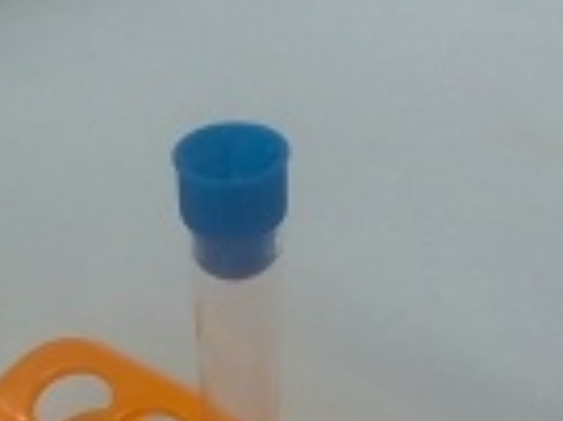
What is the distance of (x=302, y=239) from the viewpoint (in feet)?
1.00

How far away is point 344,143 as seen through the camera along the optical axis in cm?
34.5

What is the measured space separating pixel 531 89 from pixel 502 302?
4.55 inches

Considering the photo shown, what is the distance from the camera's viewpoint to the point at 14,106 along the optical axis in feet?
1.26

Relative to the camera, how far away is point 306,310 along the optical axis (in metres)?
0.28

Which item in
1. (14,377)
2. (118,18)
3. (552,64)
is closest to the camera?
(14,377)

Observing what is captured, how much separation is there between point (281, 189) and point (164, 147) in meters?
0.23

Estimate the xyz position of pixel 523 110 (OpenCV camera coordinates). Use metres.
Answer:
(0.087, -0.037, 0.353)

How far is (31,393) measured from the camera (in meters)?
0.20

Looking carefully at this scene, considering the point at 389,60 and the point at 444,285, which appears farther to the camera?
the point at 389,60

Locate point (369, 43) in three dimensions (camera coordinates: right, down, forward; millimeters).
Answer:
(36, -71, 401)

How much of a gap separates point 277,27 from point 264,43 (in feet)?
0.05

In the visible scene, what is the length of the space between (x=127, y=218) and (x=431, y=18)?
0.570 feet

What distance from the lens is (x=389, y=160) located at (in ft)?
1.10

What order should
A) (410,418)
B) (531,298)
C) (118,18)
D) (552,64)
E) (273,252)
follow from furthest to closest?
(118,18), (552,64), (531,298), (410,418), (273,252)

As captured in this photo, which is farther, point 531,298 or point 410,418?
point 531,298

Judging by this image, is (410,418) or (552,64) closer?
(410,418)

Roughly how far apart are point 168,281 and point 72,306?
0.03 m

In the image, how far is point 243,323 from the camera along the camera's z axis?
0.465 ft

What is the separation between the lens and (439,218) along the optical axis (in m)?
0.31

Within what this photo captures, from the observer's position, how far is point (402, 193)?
12.56 inches

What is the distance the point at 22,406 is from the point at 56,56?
25.5 cm

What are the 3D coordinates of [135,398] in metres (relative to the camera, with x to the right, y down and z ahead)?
(-0.032, 0.041, 0.195)
